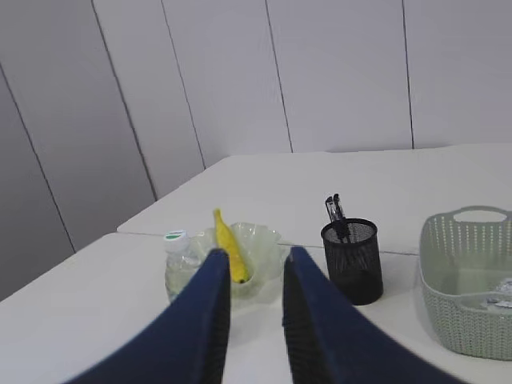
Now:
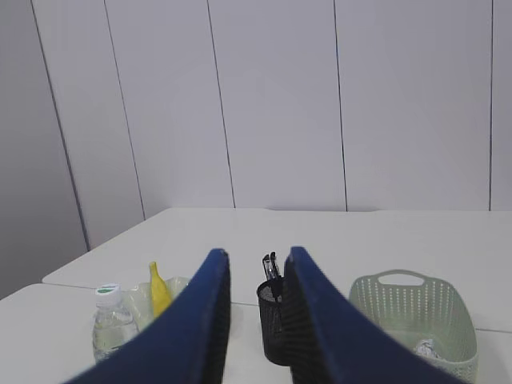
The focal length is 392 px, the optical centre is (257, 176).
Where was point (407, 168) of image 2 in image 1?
[483, 95]
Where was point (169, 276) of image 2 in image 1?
[232, 222]
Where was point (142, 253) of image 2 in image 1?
[205, 201]
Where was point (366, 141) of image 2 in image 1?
[435, 69]
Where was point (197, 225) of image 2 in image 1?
[255, 171]
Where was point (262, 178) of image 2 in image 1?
[318, 120]
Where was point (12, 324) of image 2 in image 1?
[94, 269]
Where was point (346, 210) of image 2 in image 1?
[413, 146]
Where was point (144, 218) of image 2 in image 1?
[204, 167]
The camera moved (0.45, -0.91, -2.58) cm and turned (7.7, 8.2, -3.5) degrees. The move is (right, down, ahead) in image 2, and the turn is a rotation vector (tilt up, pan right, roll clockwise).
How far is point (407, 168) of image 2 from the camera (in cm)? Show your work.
In image 1: (483, 95)
Lens distortion: small
Corrected for the turn = (483, 95) rotated by (-7.7, -8.2, 3.5) degrees = (413, 163)
Disparity in x = 413 - 407 = 6 px, too small to triangulate
Depth by eye ~ 117.7 cm
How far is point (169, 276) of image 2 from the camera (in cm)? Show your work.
In image 1: (232, 222)
Lens distortion: small
Corrected for the turn = (232, 222) rotated by (-7.7, -8.2, 3.5) degrees = (169, 275)
Disparity in y = 275 - 276 = -1 px, too small to triangulate
Depth by eye ~ 95.3 cm
